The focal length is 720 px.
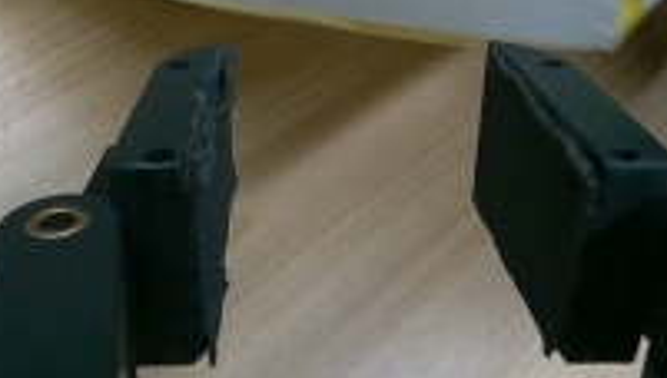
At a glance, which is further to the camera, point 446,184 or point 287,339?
point 446,184

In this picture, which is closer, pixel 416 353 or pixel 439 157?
pixel 416 353

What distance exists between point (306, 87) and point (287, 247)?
4.5 cm

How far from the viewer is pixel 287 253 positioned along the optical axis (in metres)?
0.174

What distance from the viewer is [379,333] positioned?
17.5 centimetres

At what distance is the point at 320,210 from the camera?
0.181m

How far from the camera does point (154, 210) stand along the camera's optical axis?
76 mm

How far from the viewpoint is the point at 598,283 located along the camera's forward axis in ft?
0.266

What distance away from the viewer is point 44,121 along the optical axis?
16.3cm

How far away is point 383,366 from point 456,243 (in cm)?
3.9

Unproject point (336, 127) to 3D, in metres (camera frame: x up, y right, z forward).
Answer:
(0.017, 0.001, 0.192)

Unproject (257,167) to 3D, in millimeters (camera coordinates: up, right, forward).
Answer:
(6, -19, 179)

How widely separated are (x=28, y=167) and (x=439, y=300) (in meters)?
0.103

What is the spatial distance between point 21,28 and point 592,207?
14.4 centimetres

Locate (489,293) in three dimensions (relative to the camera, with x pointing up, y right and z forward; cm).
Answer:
(-2.7, 4.0, 19.0)

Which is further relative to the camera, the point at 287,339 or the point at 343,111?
the point at 343,111

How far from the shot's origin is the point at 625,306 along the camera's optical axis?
0.271 ft

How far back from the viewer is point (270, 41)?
0.194 meters

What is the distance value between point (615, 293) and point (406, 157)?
117mm

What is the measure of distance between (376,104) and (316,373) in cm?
7.4

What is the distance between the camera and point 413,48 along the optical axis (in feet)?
0.693
